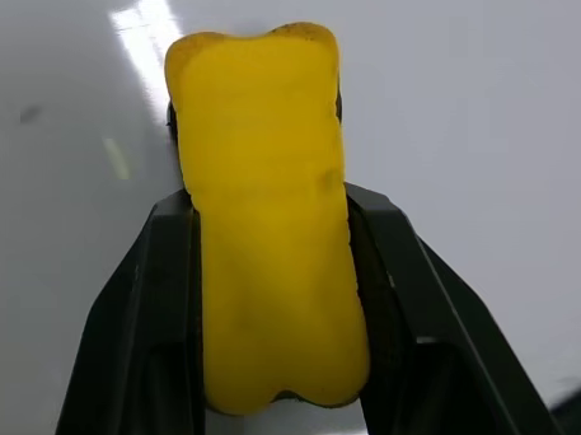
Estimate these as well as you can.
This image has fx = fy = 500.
Find the true width of the eraser. In meters, please. Just the number. 0.024
wondering how long the eraser is
In meters, please. Just the number. 0.062
From this vantage point, how far off is the eraser (meters)? Just the number. 0.078
